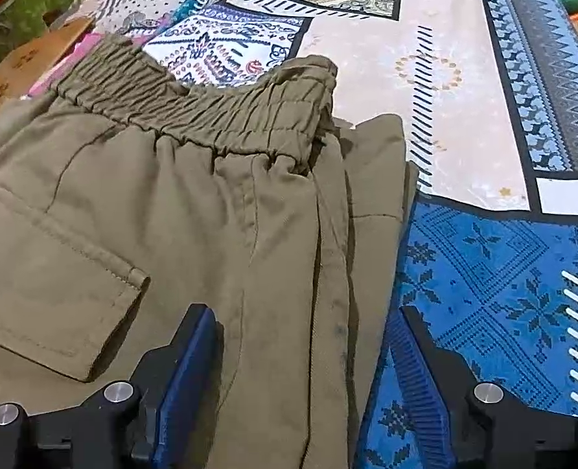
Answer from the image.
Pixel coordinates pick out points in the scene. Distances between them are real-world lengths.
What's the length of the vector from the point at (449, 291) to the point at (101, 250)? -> roughly 141 mm
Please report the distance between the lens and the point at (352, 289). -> Roughly 148 mm from the viewpoint.
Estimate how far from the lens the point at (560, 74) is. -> It's 239 mm away.
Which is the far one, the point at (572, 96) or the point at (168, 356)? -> It would be the point at (572, 96).
